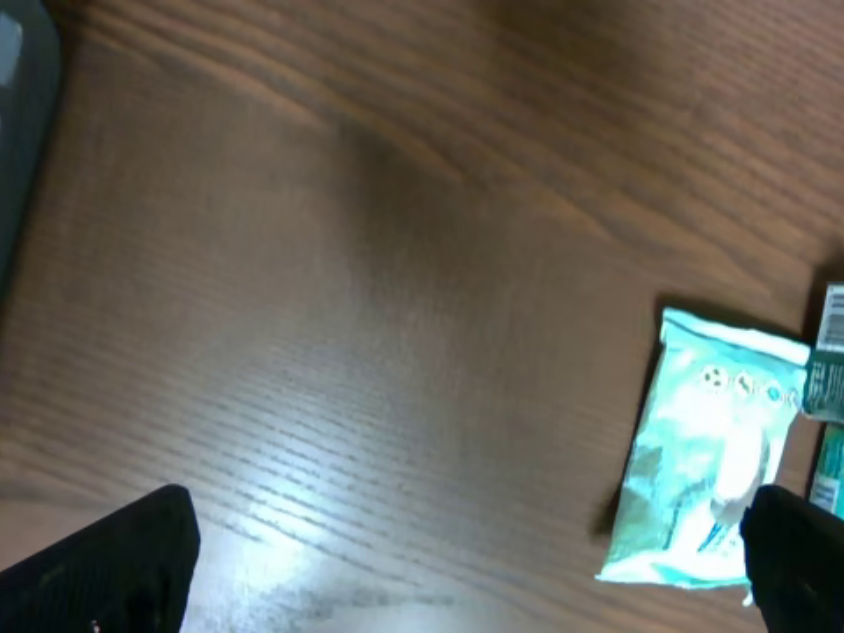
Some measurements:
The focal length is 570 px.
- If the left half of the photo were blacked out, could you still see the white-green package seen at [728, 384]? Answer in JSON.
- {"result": "yes"}
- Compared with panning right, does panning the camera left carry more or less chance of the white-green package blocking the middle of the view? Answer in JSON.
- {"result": "less"}
